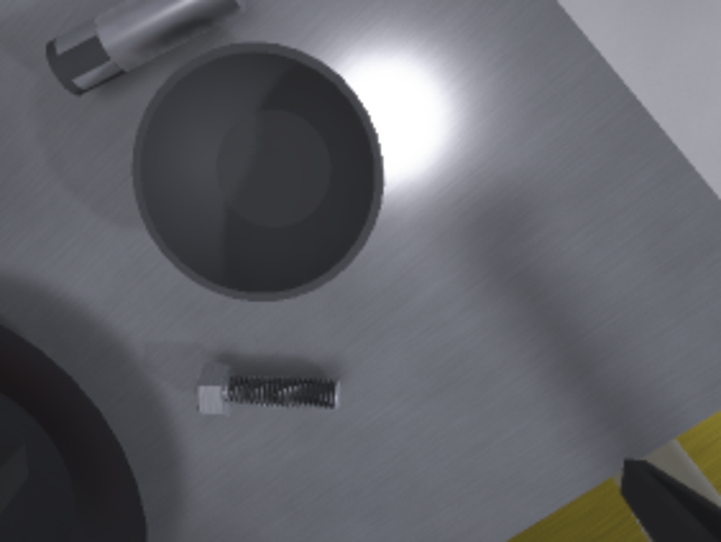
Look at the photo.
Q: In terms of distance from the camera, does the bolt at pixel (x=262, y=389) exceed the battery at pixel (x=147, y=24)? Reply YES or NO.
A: YES.
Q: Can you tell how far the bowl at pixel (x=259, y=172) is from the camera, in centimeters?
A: Approximately 23.7 cm.
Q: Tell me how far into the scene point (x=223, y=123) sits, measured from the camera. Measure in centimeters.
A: Point (x=223, y=123) sits about 23.2 cm away.
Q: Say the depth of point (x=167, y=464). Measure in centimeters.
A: About 27.5 cm.
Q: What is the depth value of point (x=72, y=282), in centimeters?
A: Close to 25.8 cm.
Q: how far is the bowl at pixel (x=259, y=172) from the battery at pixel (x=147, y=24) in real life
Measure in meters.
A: It's about 0.064 m.
